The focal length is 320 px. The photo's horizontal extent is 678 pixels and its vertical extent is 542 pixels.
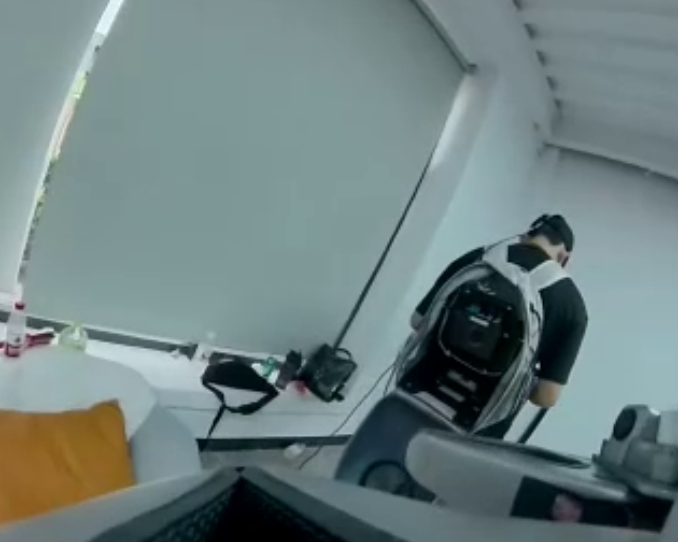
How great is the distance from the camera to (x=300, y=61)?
1.301 m

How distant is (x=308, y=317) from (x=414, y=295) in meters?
0.646

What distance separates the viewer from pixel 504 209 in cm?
248.4

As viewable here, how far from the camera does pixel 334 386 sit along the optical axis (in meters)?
1.822

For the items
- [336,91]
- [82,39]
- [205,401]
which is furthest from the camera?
[336,91]

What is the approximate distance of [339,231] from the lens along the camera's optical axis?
178.1cm

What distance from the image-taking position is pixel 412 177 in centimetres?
204.9

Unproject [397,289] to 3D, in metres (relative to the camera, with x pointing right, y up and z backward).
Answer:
(0.353, -0.107, -2.040)

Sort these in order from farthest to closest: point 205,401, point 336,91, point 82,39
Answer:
point 336,91, point 205,401, point 82,39

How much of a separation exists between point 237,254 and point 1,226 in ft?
3.178

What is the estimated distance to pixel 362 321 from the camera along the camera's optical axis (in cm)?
210.7

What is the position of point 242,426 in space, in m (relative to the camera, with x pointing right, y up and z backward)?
(-0.439, -0.761, -1.412)

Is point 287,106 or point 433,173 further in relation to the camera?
point 433,173

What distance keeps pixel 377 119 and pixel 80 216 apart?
4.837 ft

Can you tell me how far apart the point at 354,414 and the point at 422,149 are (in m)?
1.705

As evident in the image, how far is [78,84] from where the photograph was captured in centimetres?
78.9

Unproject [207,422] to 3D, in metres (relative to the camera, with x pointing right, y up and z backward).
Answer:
(-0.569, -0.695, -1.286)

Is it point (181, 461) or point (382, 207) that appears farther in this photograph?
point (382, 207)

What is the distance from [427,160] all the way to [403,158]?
240mm

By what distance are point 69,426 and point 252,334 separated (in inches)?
42.31

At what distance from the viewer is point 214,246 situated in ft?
4.274

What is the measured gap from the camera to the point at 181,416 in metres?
1.184
